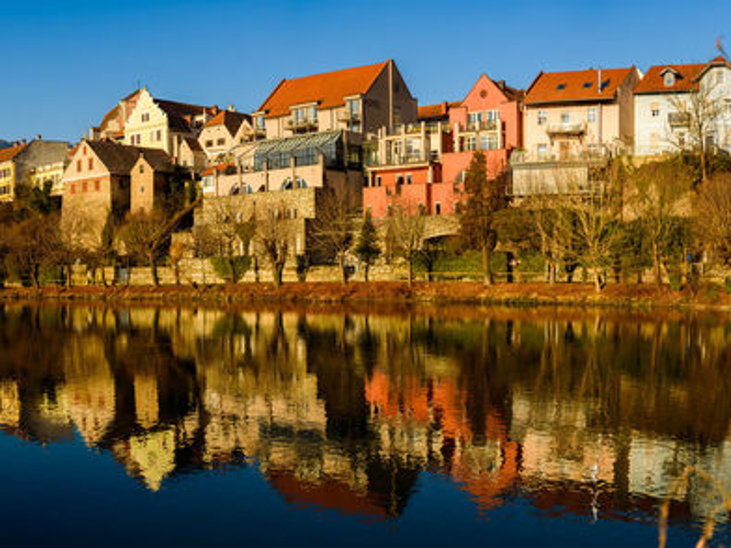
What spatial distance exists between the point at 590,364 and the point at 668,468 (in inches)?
495

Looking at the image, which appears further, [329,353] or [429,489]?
[329,353]

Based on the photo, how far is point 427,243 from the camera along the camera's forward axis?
62885 mm

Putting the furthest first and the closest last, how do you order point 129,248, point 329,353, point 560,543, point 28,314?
point 129,248
point 28,314
point 329,353
point 560,543

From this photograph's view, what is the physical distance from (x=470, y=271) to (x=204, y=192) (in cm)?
2960

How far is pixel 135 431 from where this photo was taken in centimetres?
2014

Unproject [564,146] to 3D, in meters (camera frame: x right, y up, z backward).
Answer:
(14.59, 9.40, -66.06)

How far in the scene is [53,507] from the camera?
1498 cm

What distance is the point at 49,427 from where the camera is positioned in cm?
2104

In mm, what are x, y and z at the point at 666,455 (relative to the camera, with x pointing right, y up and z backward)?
(5660, -3421, -16963)

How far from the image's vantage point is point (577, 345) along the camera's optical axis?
3343 centimetres

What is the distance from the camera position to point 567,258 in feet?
182

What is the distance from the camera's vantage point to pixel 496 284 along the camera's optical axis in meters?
57.5

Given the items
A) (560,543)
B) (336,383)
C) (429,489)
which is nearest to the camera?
(560,543)

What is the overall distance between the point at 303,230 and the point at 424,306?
48.9 ft

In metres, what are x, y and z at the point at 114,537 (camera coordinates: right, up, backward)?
(-3.82, -4.02, -13.44)

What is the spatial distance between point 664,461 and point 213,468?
843 cm

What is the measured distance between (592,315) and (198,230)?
36311 millimetres

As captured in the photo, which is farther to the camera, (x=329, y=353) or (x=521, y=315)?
(x=521, y=315)

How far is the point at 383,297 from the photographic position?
5886 centimetres

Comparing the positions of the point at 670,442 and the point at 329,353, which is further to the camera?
the point at 329,353

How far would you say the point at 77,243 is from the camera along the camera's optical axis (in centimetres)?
7579

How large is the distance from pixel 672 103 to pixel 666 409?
47298 mm
